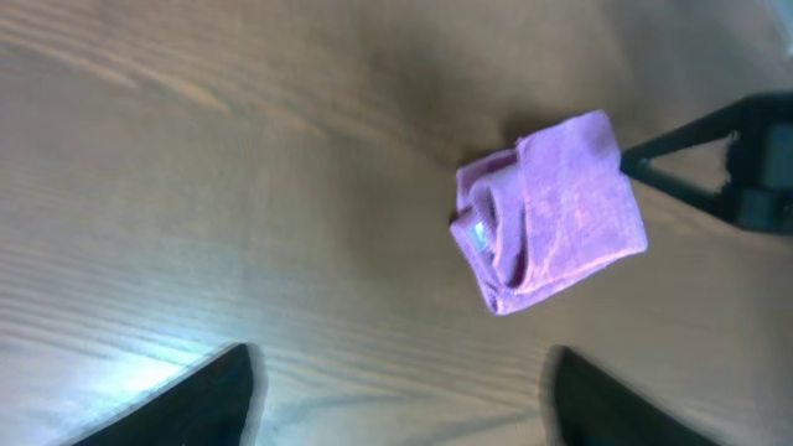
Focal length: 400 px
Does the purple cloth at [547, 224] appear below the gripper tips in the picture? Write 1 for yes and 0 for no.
0

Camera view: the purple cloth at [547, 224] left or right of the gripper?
right

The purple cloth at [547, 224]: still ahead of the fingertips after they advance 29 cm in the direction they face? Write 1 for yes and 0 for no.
0

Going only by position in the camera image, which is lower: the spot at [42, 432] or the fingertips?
the spot at [42, 432]

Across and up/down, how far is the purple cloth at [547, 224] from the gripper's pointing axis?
right 11.6 cm and down 6.8 cm

